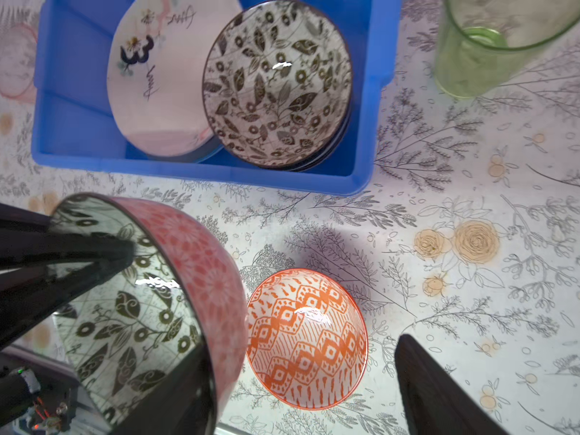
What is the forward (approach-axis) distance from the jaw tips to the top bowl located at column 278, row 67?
Still 192mm.
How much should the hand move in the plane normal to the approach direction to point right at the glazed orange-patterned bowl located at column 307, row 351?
It's 3mm to the right and 153mm down in the gripper's frame.
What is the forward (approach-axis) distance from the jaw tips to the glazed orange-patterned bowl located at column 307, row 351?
Still 109mm.
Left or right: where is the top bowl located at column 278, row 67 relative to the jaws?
The top bowl located at column 278, row 67? left.
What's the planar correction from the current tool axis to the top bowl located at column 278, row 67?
In the gripper frame, pointing the fingers straight at the top bowl located at column 278, row 67 calls for a shift of 23mm to the left and 98mm up.
